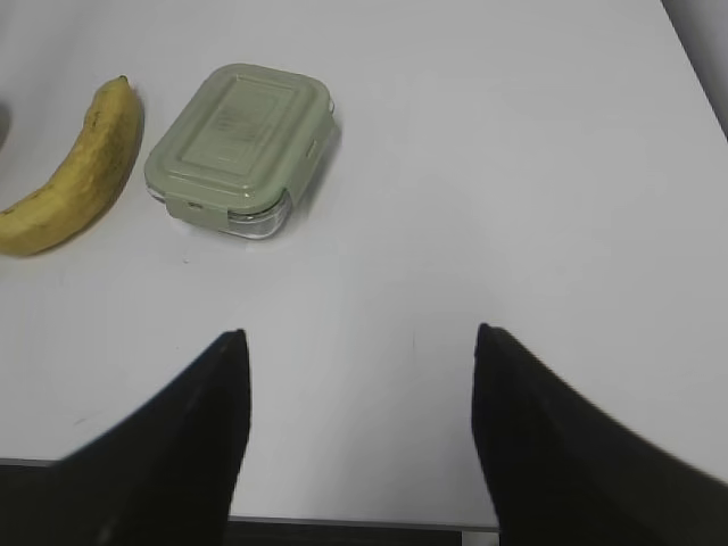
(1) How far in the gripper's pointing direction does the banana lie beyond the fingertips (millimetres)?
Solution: The banana: 297 millimetres.
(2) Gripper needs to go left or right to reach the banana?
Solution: I'd say left.
